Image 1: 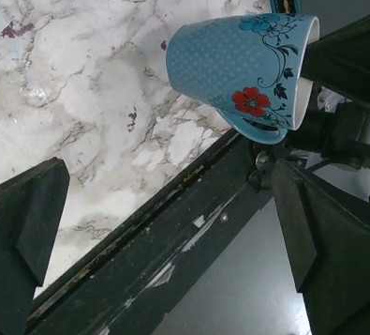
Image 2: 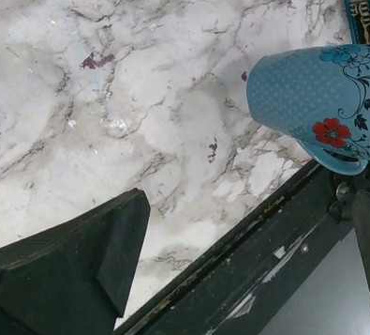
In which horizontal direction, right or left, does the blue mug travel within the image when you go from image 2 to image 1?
Left
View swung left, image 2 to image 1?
No
